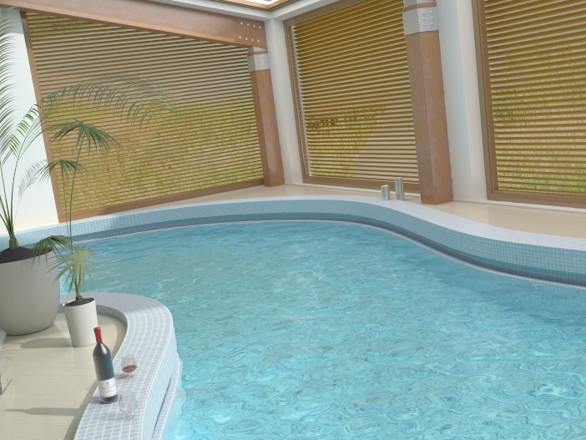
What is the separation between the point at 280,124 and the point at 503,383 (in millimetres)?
9936

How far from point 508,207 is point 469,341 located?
3923 millimetres

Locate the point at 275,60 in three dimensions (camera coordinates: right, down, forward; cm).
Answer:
(-34, -293, 1373)

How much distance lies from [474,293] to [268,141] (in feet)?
26.6

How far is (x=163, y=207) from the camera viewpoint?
12614 mm

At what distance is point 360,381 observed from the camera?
4.87 metres

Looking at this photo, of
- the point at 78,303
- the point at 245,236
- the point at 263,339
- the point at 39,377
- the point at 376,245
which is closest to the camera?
the point at 39,377

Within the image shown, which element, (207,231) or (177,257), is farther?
(207,231)

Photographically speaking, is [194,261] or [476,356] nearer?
[476,356]

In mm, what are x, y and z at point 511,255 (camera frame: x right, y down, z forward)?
(1980, 322, 6882)

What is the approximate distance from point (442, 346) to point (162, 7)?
374 inches

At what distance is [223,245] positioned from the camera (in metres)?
10.3

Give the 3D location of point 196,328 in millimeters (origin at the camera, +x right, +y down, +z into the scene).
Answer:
(-855, 962, 6499)

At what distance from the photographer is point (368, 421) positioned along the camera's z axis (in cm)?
428

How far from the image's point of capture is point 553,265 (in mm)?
6493

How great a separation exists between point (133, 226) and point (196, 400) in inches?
311

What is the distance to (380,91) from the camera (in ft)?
38.6

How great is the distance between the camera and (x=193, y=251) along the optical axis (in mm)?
10093

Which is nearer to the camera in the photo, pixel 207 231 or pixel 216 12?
pixel 207 231

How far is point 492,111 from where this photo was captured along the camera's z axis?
370 inches

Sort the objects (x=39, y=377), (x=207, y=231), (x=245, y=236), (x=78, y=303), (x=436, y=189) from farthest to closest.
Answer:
(x=207, y=231)
(x=245, y=236)
(x=436, y=189)
(x=78, y=303)
(x=39, y=377)

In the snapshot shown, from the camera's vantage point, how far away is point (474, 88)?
9.41 meters

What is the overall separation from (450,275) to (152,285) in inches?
131
